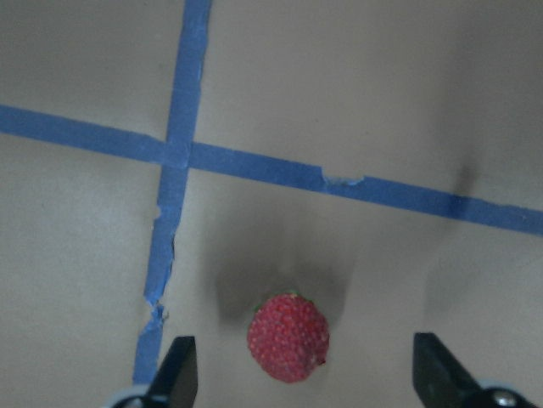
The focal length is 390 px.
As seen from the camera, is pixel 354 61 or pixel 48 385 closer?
pixel 354 61

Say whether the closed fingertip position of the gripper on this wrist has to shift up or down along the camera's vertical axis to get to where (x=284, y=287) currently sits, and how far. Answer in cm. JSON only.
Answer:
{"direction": "up", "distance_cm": 2.4}

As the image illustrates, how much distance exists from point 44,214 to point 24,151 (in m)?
0.024

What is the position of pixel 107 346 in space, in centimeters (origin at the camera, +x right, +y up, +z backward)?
(-6.9, -5.9, -16.4)

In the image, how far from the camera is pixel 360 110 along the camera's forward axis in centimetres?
14.2

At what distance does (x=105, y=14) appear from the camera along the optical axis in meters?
0.131

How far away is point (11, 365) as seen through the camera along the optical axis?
0.165 meters

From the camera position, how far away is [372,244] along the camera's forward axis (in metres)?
0.156

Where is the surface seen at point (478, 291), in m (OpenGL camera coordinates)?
(0.085, -0.036, -0.163)

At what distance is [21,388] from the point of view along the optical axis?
0.168 metres

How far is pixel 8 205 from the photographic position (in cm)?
14.7

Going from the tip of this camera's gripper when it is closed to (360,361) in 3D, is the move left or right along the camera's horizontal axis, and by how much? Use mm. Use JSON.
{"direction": "right", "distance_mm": 26}

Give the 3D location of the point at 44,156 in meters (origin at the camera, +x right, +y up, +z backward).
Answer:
(-0.083, 0.018, -0.143)

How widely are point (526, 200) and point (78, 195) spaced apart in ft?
0.562

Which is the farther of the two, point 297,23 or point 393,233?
point 393,233

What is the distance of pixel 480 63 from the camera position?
0.139 metres

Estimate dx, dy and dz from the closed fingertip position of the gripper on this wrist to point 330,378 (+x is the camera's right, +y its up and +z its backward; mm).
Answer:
(13, -18, -12)

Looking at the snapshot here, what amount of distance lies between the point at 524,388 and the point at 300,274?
118 millimetres

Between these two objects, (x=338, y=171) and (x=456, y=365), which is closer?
(x=456, y=365)

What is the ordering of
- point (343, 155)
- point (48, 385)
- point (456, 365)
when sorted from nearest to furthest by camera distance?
point (456, 365) → point (343, 155) → point (48, 385)

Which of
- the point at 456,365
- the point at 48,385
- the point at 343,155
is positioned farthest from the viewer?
the point at 48,385

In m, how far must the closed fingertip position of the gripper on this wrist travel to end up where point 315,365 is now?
0.024

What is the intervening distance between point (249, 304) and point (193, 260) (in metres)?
0.030

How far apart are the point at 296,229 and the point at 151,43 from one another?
3.30 inches

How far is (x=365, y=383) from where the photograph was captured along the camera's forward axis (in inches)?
6.85

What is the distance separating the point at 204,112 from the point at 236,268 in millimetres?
61

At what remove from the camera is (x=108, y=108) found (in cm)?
13.9
